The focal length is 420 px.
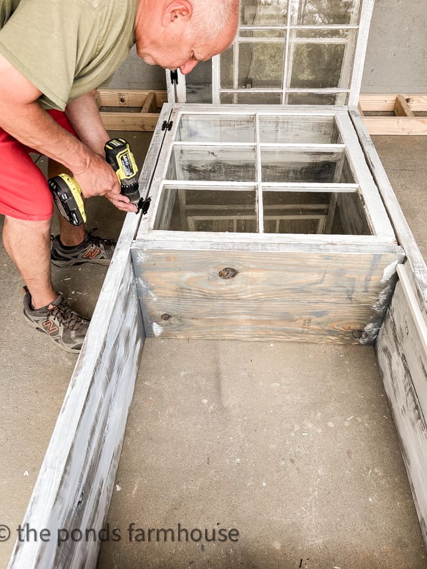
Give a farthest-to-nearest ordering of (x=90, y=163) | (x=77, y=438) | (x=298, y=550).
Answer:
(x=90, y=163) → (x=298, y=550) → (x=77, y=438)

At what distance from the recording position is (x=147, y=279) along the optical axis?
1.33 meters

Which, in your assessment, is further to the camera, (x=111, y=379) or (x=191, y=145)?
(x=191, y=145)

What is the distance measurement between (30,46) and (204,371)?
3.40ft

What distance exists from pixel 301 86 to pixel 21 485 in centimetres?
203

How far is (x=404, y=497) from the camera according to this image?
3.72ft

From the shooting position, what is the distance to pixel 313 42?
1965mm

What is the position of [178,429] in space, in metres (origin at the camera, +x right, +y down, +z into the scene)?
(-0.10, 0.44, 1.30)

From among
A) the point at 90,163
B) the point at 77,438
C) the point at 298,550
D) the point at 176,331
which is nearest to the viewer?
the point at 77,438

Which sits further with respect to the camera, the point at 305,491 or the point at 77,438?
the point at 305,491

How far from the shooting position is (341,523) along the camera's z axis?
109 cm

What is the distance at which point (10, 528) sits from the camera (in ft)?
3.65

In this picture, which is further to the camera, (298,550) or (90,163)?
(90,163)

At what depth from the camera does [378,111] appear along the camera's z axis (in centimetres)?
302

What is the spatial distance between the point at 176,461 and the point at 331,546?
452 millimetres

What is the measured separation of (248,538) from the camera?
108 centimetres

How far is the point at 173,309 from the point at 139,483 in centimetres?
54

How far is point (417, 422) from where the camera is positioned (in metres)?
1.10

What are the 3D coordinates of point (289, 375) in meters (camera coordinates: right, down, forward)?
(0.25, 0.31, 1.43)

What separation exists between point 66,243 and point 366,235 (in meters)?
1.25

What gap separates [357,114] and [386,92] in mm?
1493

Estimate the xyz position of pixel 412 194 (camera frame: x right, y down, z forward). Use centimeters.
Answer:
(106, -48, 225)

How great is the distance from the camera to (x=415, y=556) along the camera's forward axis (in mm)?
1036
